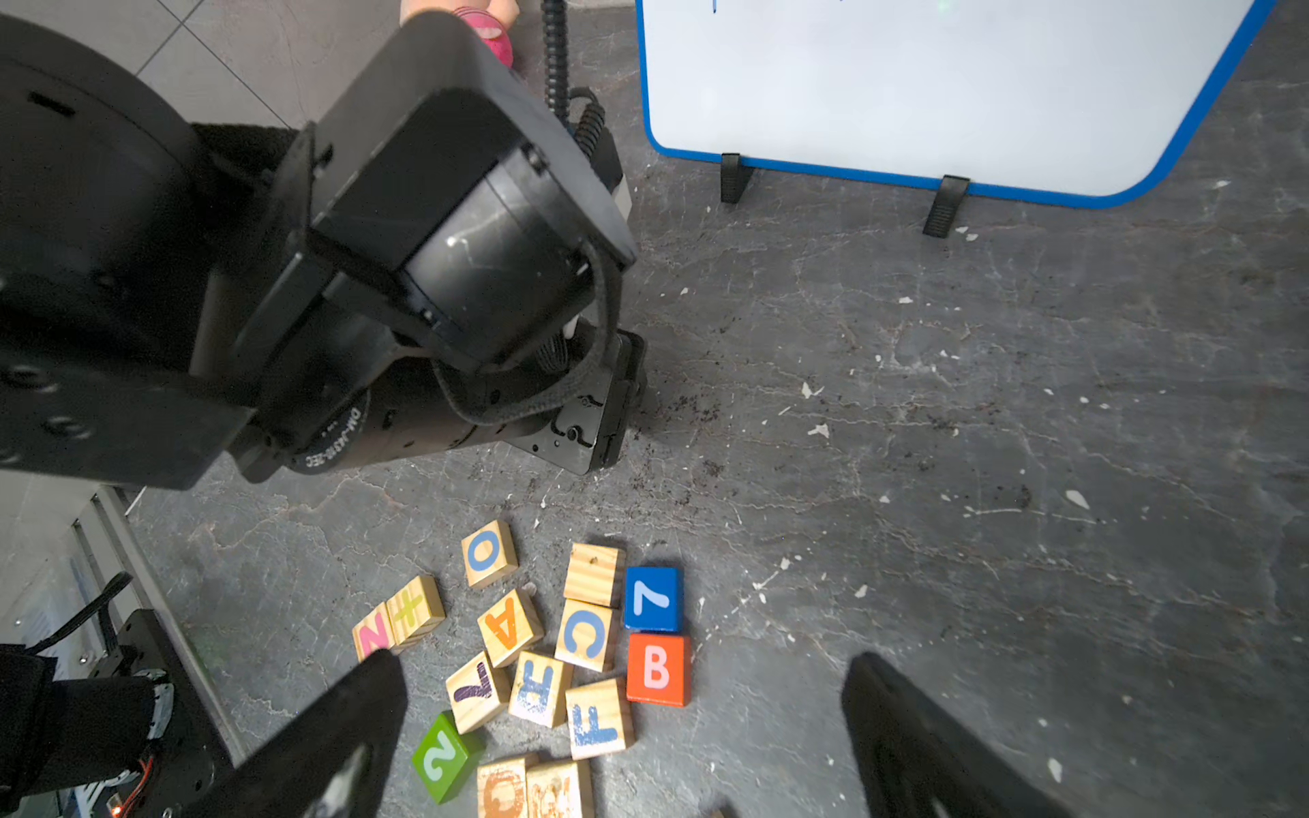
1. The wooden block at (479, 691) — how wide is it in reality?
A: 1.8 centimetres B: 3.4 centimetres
B
